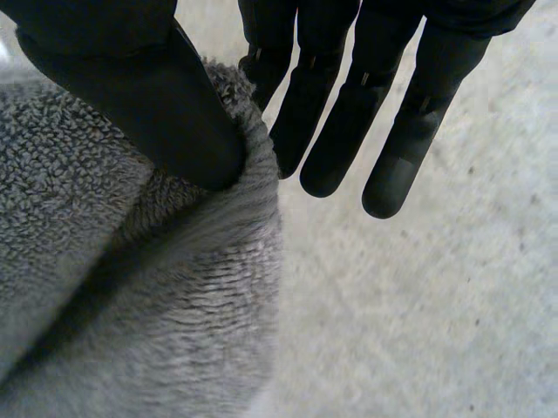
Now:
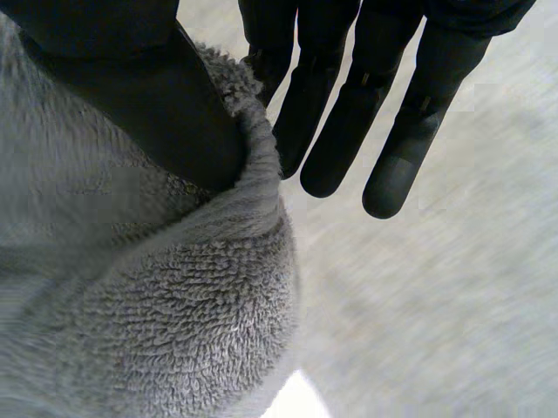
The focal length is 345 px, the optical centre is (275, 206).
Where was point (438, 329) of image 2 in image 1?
[335, 343]
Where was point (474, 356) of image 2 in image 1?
[367, 371]
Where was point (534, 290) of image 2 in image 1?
[423, 307]
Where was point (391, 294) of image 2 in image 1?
[293, 306]
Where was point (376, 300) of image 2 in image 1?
[278, 312]
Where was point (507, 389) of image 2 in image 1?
[393, 403]
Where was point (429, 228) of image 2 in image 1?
[336, 241]
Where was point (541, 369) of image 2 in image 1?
[423, 382]
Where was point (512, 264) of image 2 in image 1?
[407, 281]
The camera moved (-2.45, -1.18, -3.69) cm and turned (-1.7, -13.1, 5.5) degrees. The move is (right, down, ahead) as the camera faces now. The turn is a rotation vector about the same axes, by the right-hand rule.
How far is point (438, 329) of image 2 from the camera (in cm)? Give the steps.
Match in image 1: (335, 343)
Lens distortion: small
Corrected for the turn = (335, 343) rotated by (1.7, 13.1, -5.5) degrees = (434, 330)
Disparity in x = 434 - 438 = -4 px, too small to triangulate
Estimated depth ≈ 56.7 cm
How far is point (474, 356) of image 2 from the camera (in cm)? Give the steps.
Match in image 1: (367, 371)
Lens distortion: small
Corrected for the turn = (367, 371) rotated by (1.7, 13.1, -5.5) degrees = (474, 360)
Disparity in y = 360 - 356 = 4 px, too small to triangulate
Estimated depth ≈ 54.9 cm
